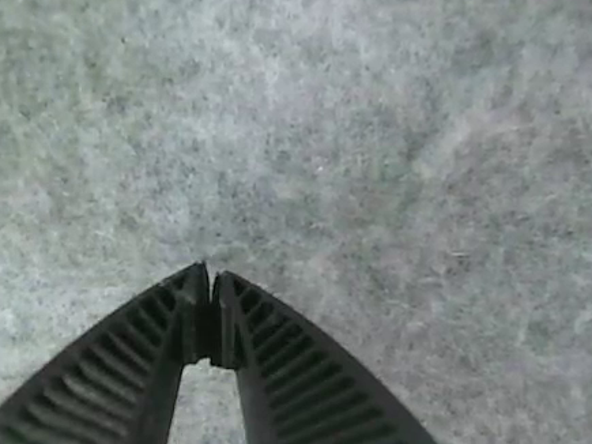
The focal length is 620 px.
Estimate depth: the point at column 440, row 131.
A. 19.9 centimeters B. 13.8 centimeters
B
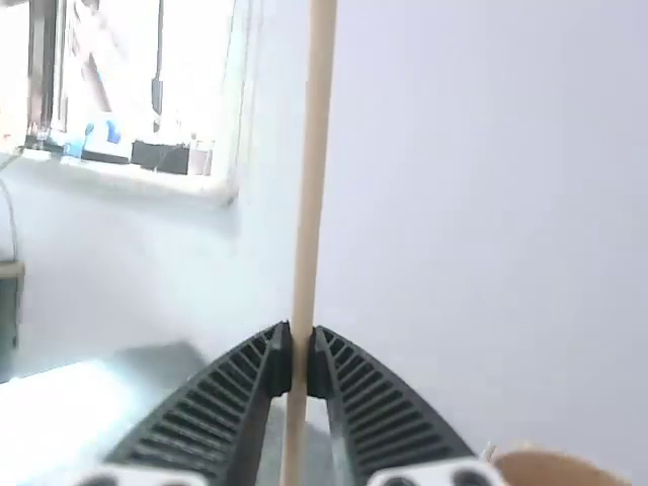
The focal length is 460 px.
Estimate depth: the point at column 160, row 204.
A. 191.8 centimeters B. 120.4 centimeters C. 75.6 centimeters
C
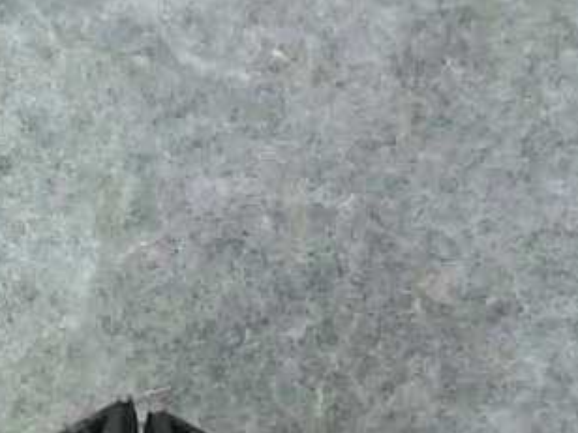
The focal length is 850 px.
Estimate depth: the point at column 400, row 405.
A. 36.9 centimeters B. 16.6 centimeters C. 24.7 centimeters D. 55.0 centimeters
B
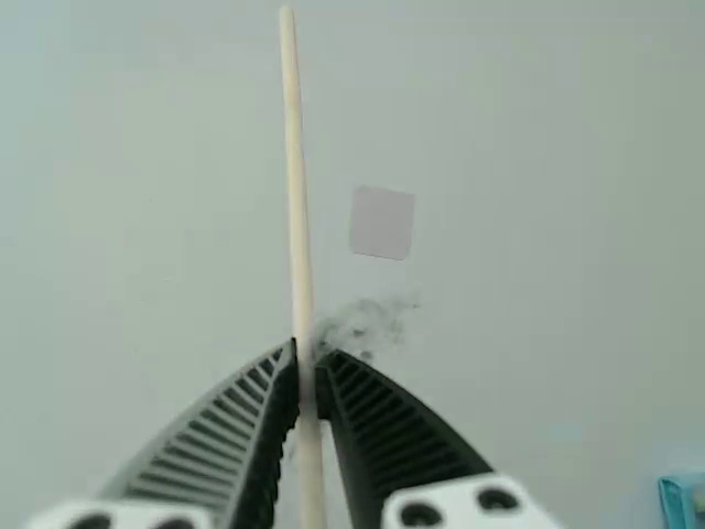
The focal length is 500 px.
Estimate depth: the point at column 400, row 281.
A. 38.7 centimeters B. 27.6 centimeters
A
